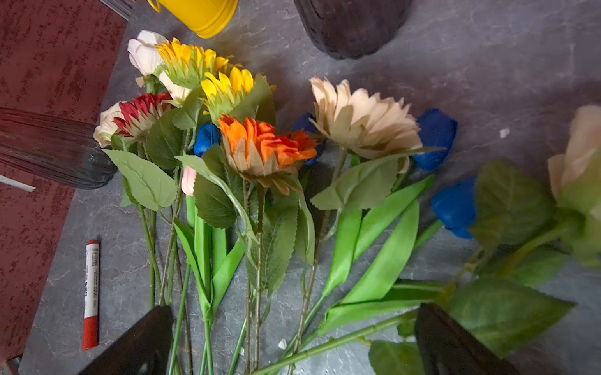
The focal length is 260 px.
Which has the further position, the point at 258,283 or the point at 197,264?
the point at 197,264

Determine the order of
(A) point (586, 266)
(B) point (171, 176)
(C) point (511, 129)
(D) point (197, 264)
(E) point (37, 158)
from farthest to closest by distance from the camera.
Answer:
(E) point (37, 158), (B) point (171, 176), (D) point (197, 264), (C) point (511, 129), (A) point (586, 266)

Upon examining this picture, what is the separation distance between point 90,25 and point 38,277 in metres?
0.504

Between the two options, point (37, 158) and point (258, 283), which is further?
point (37, 158)

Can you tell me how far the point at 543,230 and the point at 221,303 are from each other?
0.277 m

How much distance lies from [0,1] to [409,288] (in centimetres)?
74.2

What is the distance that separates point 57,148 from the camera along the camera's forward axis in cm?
36.8

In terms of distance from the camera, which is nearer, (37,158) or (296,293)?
(296,293)

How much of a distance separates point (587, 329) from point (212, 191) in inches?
11.11

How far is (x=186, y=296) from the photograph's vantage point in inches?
11.86

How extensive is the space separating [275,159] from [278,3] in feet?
0.821

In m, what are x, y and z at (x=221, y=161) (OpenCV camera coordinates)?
(-0.061, -0.019, 0.200)

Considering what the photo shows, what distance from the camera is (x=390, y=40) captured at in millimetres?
250

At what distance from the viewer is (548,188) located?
0.552 feet

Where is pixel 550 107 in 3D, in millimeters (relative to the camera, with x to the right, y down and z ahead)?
(173, -52, 186)

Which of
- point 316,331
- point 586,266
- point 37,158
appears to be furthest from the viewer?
point 37,158

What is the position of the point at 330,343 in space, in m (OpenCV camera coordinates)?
(0.021, 0.105, 0.197)

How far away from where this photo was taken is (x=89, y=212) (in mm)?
454

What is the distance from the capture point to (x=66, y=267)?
45.3cm

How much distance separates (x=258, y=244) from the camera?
214mm

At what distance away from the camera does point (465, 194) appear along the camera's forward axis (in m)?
0.174

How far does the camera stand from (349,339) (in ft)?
0.639
